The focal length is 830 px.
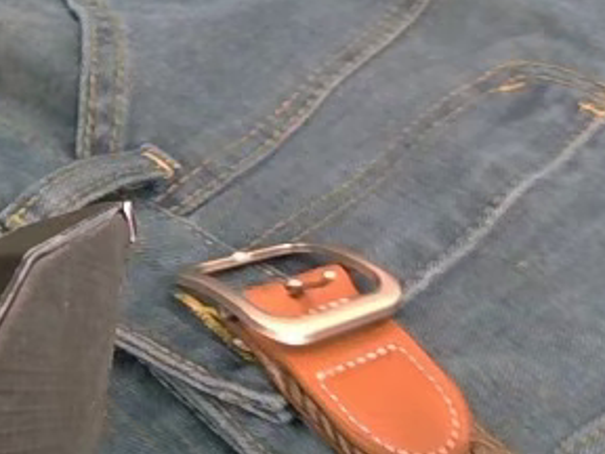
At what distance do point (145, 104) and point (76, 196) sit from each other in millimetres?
47

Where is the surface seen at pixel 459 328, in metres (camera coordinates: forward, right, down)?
(0.203, 0.039, 0.025)

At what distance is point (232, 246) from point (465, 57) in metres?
0.107

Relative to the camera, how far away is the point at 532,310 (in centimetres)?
20.6

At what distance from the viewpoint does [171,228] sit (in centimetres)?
22.2

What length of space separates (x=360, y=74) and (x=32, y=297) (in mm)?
203

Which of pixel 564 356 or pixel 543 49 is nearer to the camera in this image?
pixel 564 356

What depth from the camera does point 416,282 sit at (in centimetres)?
21.2

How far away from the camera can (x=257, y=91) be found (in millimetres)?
261

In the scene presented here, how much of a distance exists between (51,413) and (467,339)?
0.137 meters

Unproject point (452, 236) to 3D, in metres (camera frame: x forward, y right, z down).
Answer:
(0.222, 0.041, 0.002)

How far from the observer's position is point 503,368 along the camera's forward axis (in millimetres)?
196

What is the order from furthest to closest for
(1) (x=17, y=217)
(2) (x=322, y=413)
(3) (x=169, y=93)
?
(3) (x=169, y=93) > (1) (x=17, y=217) > (2) (x=322, y=413)

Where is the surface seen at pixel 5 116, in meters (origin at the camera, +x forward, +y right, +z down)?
(0.255, -0.089, -0.034)

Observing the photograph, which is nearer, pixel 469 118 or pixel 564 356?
pixel 564 356

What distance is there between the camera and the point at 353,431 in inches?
6.51

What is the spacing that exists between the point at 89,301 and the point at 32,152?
0.511ft

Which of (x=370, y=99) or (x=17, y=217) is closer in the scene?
(x=17, y=217)

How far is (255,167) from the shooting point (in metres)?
0.240

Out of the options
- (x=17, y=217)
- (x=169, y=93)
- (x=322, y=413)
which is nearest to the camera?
(x=322, y=413)

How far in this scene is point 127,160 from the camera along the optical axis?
236 mm

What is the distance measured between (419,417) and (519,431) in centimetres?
3.0

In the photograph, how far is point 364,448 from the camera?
0.164 meters
